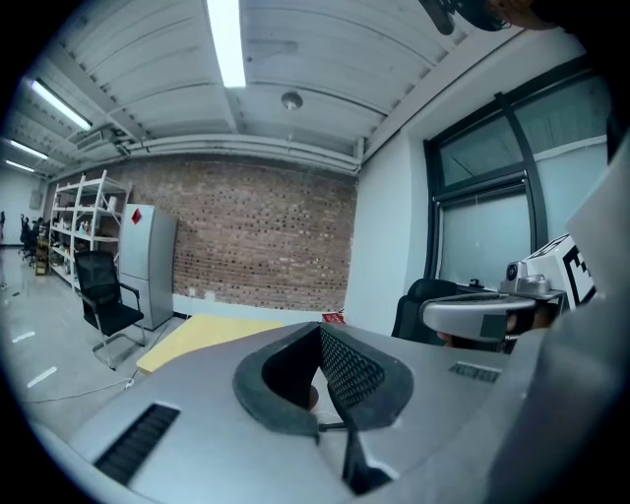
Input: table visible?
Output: Yes
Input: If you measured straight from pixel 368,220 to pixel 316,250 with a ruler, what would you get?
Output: ~82 centimetres
